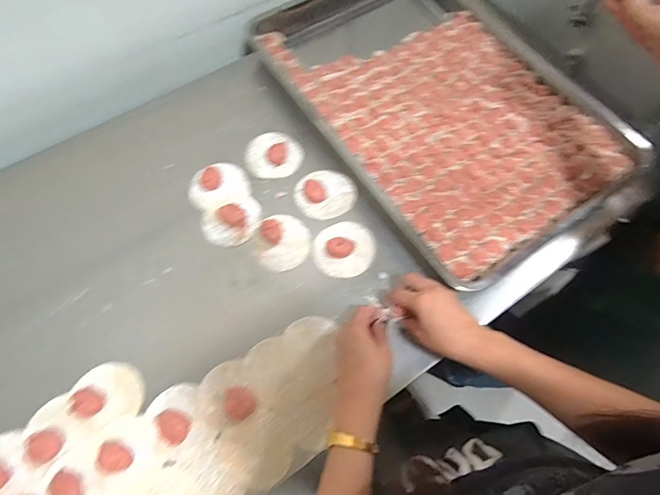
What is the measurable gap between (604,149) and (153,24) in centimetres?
81.8

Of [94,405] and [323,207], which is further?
[323,207]

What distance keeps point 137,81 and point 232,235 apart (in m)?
0.452

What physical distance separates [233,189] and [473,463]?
1.517ft

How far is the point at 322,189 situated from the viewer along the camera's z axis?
59.0 centimetres

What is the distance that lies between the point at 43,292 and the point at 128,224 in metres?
0.145

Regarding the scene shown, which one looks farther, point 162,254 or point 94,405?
point 162,254

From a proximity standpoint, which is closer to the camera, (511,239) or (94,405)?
(94,405)

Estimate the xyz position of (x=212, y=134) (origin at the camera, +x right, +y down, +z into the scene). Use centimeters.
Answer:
(-18.8, -18.1, 62.0)

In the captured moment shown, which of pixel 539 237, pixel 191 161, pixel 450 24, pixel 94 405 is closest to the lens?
pixel 94 405

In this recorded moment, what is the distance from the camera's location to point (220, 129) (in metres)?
0.625

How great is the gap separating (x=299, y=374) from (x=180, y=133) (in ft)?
1.349

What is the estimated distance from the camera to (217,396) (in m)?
0.479

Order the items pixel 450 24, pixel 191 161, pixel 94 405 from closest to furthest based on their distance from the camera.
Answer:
1. pixel 94 405
2. pixel 191 161
3. pixel 450 24

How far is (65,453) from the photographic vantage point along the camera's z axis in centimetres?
46.0

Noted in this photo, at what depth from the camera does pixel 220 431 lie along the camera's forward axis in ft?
1.534

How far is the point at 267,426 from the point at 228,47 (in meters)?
0.720

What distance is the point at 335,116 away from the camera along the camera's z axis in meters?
0.614

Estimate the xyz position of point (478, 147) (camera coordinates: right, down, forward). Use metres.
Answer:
(0.229, -0.154, 0.599)

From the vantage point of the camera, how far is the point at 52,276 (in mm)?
546

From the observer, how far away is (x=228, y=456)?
45.9cm

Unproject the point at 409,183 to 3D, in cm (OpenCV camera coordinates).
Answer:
(11.8, -9.4, 57.5)

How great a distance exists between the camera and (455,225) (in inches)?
21.59
